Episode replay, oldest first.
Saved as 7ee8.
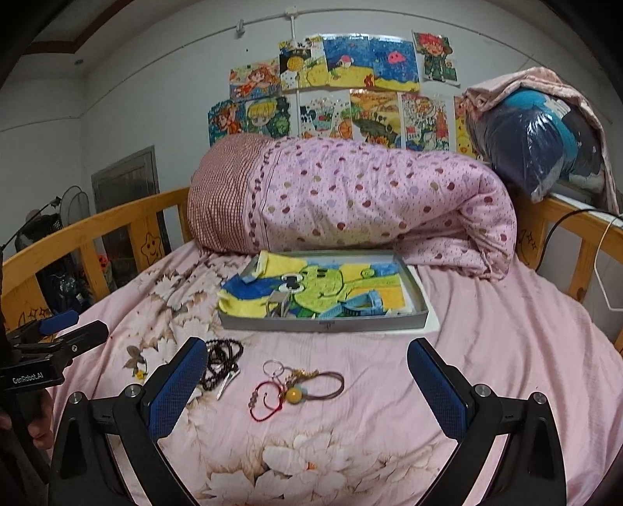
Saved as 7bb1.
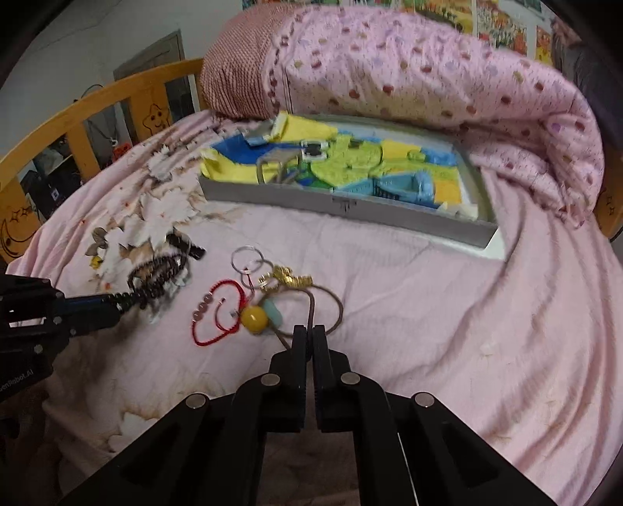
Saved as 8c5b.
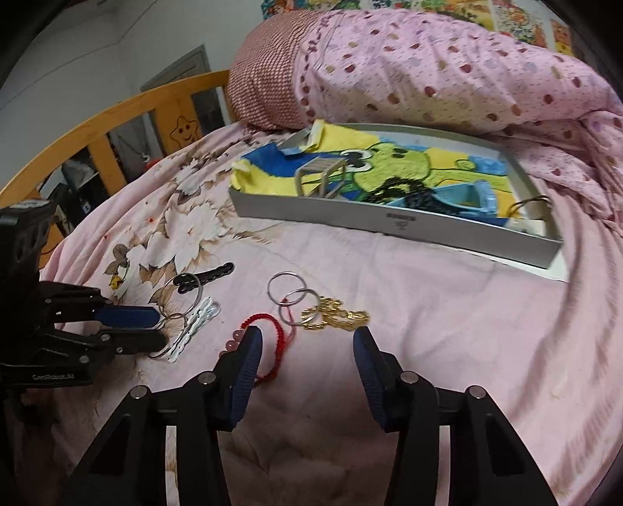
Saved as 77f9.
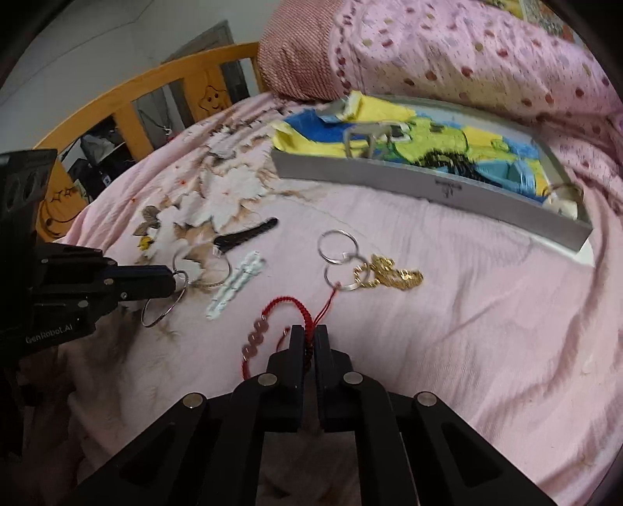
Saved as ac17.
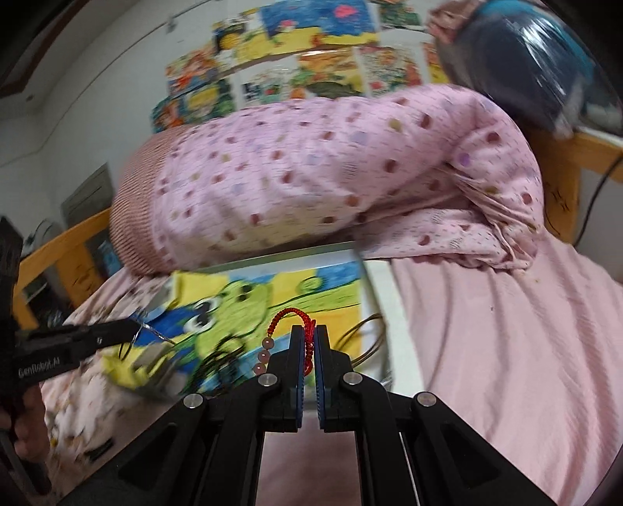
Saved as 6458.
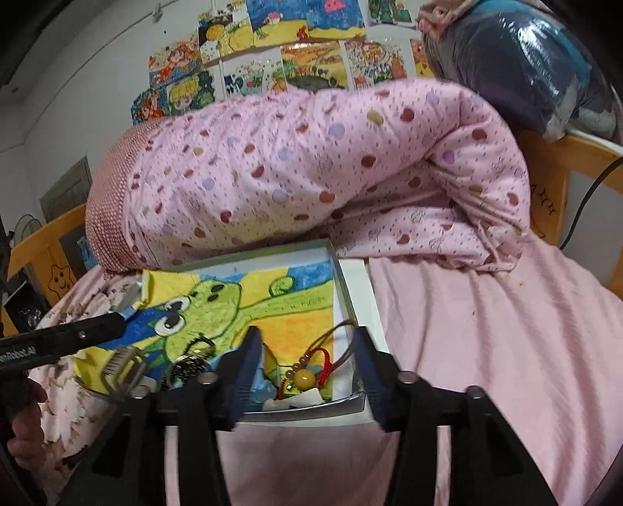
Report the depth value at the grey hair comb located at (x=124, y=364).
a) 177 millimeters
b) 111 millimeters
a
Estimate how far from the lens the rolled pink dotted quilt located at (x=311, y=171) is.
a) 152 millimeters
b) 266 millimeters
b
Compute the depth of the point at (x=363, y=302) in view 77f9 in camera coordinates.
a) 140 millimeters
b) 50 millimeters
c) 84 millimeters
a
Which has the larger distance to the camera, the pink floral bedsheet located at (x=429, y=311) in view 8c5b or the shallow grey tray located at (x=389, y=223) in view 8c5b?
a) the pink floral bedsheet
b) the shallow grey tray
b
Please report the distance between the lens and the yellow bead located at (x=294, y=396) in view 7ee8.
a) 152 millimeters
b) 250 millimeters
b
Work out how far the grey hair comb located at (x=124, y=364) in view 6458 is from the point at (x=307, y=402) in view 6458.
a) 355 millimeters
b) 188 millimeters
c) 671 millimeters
b
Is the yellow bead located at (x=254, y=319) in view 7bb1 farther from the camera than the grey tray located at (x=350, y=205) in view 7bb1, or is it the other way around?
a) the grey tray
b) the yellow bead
a
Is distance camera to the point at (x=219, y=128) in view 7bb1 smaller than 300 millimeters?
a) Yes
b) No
b
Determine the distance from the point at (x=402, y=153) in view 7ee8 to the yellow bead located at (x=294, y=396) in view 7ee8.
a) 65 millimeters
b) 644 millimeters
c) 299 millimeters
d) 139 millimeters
b
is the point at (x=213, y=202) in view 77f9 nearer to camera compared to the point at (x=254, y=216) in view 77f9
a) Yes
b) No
b
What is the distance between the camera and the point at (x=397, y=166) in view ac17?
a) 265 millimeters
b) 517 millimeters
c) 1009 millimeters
a
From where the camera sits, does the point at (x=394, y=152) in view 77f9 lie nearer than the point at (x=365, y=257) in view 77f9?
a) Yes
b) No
b
